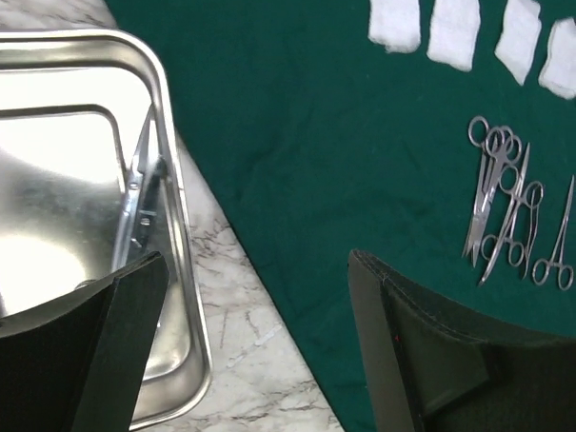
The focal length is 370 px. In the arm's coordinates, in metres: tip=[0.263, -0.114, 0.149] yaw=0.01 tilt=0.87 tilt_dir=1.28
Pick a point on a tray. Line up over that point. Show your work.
Tray: pixel (60, 101)
Going straight down, the gripper lands at: (203, 228)
Offset right in the image ≈ -0.091 m
Offset up in the image ≈ 0.086 m
Image right, in the arm's axes = (cos(yaw), sin(yaw)) = (cos(0.01), sin(0.01)) = (1.000, 0.010)
Image up, in the arm's axes = (-sin(yaw), cos(yaw)) = (-0.010, 1.000)
Move = offset right × image right + offset up × image up = -0.091 × (1.000, 0.010) + 0.086 × (-0.010, 1.000) = (-0.092, 0.085) m
Target = tip + move = (0.263, -0.114) + (-0.092, 0.085) = (0.171, -0.029) m
Distance to move = √((-0.092)² + 0.085²) = 0.125 m
Already lined up (within 0.02 m)? 0.125 ≥ 0.02, so no
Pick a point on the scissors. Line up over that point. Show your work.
Scissors: pixel (555, 263)
Going straight down, the gripper lands at: (203, 228)
Offset right in the image ≈ 0.382 m
Offset up in the image ≈ -0.055 m
Image right, in the arm's axes = (cos(yaw), sin(yaw)) = (cos(0.01), sin(0.01)) = (1.000, 0.010)
Image up, in the arm's axes = (-sin(yaw), cos(yaw)) = (-0.010, 1.000)
Move = offset right × image right + offset up × image up = 0.382 × (1.000, 0.010) + (-0.055) × (-0.010, 1.000) = (0.383, -0.051) m
Target = tip + move = (0.263, -0.114) + (0.383, -0.051) = (0.646, -0.165) m
Distance to move = √(0.383² + (-0.051)²) = 0.386 m
Already lined up (within 0.02 m)? 0.386 ≥ 0.02, so no
